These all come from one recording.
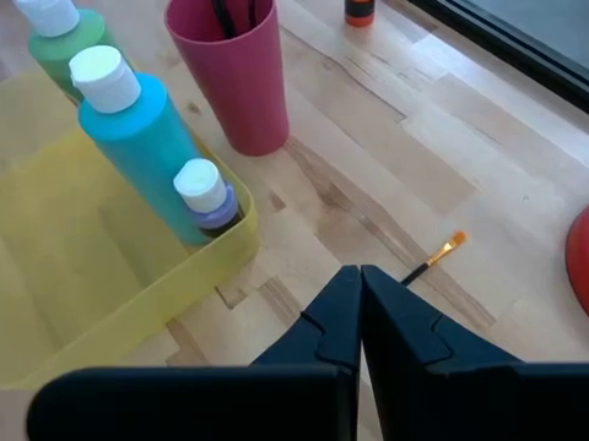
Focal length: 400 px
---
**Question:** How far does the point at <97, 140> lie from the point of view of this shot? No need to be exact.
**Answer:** 223 mm

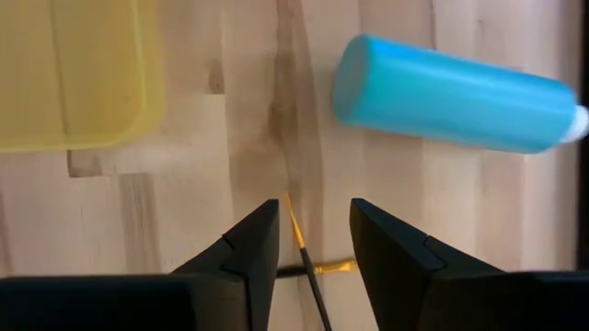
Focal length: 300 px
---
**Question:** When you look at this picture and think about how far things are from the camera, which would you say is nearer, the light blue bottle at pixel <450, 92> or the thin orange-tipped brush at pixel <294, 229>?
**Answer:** The light blue bottle

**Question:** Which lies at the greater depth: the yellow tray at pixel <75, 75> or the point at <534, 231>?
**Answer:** The point at <534, 231>

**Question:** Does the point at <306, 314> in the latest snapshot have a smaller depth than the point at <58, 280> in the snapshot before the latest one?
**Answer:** Yes

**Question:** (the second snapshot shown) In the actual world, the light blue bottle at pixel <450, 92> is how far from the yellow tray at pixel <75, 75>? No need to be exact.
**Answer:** 195 mm

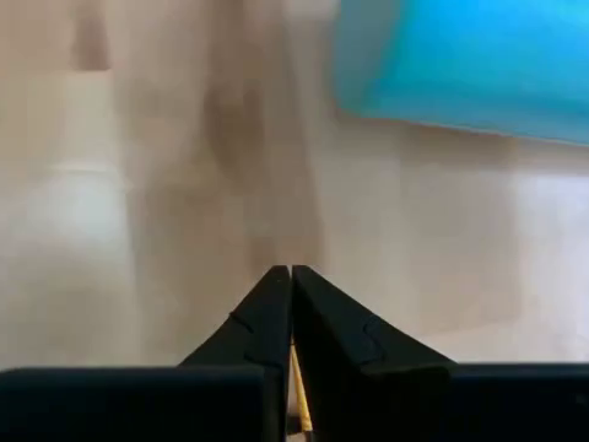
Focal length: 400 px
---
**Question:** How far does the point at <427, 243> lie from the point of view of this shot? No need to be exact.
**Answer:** 141 mm

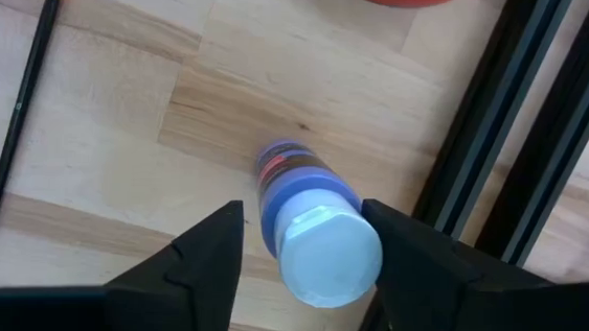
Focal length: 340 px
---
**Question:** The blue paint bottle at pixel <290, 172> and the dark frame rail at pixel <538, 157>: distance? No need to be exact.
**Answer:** 173 mm

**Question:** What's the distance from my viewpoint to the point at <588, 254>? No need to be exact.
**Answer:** 245 mm

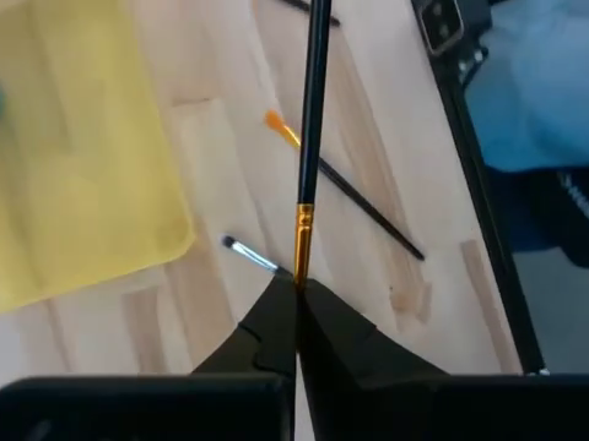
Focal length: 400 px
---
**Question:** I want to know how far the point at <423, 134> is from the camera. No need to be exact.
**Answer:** 360 mm

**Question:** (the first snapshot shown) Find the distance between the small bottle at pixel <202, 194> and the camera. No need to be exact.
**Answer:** 233 mm

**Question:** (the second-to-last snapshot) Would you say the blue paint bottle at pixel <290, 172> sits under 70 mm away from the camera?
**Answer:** No

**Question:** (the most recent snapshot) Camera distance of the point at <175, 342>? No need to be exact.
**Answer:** 320 mm

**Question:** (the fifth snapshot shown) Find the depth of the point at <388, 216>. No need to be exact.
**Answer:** 353 mm

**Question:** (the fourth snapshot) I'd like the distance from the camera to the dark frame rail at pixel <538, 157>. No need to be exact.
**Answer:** 205 mm

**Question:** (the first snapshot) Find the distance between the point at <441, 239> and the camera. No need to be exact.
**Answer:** 308 mm

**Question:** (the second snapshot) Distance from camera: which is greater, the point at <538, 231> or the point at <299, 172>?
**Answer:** The point at <538, 231>

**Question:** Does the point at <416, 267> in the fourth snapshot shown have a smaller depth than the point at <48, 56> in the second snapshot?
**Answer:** Yes

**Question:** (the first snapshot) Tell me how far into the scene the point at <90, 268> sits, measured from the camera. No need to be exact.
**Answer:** 339 mm

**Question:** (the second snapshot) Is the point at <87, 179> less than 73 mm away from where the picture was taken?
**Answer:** No

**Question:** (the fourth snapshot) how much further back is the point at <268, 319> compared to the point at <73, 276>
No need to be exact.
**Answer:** 33 mm

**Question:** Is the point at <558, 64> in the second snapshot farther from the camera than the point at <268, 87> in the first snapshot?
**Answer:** No

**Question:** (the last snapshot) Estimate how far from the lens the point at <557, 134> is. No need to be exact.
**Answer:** 503 mm

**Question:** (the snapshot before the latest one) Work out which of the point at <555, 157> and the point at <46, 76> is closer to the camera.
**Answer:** The point at <46, 76>

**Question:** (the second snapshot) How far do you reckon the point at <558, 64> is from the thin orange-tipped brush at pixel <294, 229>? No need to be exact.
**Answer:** 235 mm

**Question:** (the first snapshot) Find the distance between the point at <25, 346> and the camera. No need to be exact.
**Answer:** 286 mm

